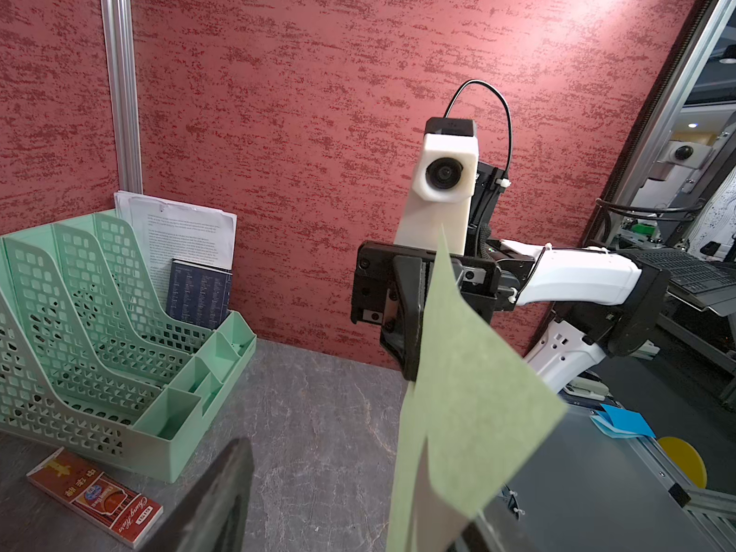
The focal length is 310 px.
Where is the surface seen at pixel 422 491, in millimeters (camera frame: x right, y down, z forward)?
(13, 51, 81)

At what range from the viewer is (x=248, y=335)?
28.70 inches

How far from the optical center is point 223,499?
71 millimetres

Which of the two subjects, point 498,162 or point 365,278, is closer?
point 365,278

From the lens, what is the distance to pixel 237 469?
8.1 cm

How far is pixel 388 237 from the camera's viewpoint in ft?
2.372

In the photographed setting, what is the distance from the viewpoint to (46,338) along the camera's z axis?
473 mm

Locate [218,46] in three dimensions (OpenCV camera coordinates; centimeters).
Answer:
(-29.2, -41.7, 57.5)

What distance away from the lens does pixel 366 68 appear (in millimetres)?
599

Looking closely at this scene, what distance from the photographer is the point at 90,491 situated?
401 millimetres

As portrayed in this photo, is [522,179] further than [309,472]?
Yes

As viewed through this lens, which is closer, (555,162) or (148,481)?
(148,481)

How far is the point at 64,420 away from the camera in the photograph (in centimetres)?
42.1

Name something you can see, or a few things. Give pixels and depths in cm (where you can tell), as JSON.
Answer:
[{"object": "paper", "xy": [465, 406]}, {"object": "red packet", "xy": [94, 499], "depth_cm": 39.5}]

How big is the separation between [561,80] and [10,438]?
3.617 ft

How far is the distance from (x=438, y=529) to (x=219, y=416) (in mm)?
615

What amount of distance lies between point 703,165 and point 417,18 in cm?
57.8

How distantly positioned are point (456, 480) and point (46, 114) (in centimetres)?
71.8
